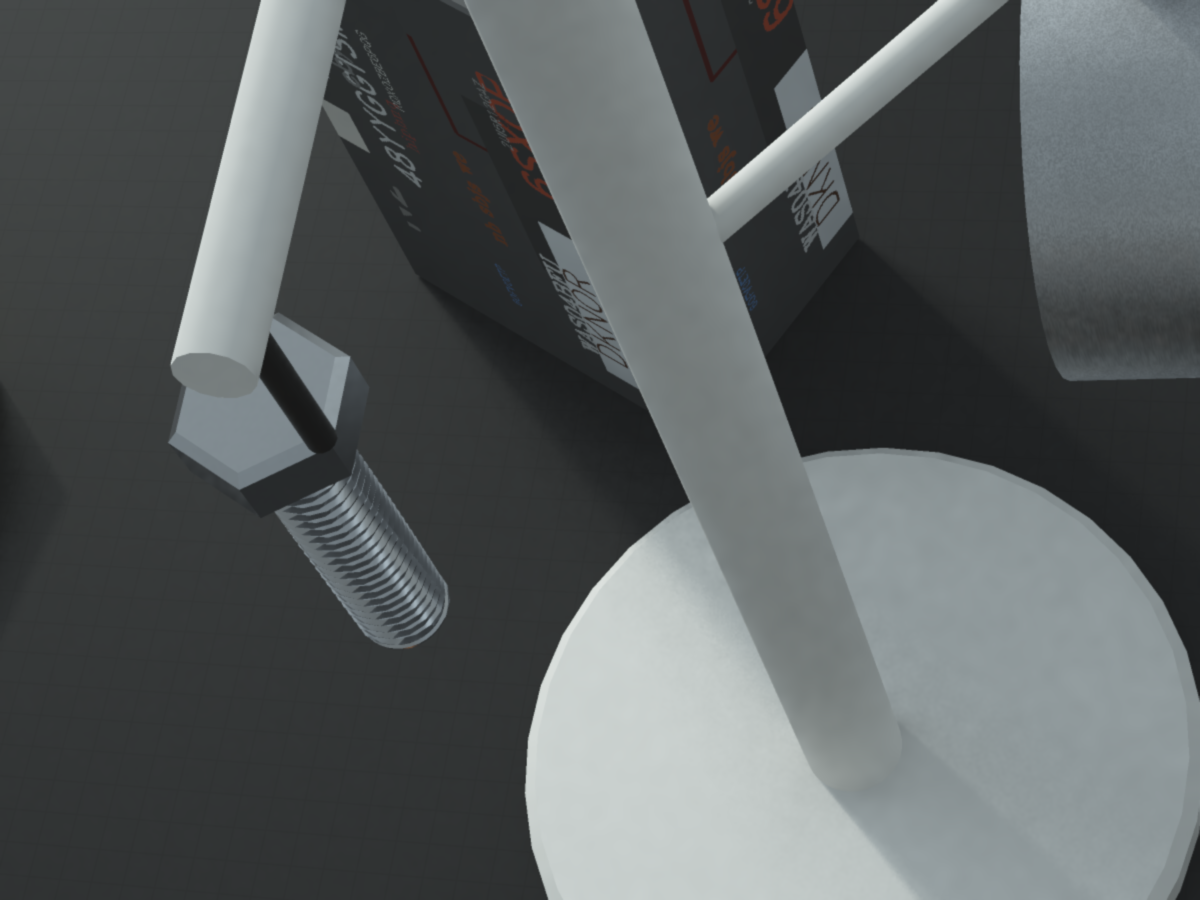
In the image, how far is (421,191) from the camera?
0.650 m

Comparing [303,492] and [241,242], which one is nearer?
[241,242]

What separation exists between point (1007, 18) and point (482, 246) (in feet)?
0.505

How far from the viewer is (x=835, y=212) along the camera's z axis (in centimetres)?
66.7

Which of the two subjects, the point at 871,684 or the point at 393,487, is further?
the point at 393,487

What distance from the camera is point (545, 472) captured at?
0.675m

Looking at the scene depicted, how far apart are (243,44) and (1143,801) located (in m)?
0.330

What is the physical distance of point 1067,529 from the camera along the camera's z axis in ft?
2.037

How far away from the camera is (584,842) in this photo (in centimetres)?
61.3

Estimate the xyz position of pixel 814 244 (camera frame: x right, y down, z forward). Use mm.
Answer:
(51, -49, 667)

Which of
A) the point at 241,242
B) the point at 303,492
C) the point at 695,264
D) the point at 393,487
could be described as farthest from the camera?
the point at 393,487

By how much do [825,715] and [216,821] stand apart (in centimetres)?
16.4

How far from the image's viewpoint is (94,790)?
2.175 feet

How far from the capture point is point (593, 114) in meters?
0.381

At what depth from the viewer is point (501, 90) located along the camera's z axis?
1.835 feet

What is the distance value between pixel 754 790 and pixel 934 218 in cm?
15.9

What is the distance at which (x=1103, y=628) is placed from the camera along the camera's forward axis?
1.994 ft

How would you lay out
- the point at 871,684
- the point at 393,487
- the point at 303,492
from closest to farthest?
the point at 303,492 < the point at 871,684 < the point at 393,487

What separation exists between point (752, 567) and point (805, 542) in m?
0.011

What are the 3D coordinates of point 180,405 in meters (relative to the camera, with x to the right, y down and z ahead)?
(-0.045, -0.005, 0.298)

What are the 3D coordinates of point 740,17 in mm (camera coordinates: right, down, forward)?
(30, -91, 587)

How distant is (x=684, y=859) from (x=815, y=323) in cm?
14.4

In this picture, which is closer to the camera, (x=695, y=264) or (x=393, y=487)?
(x=695, y=264)
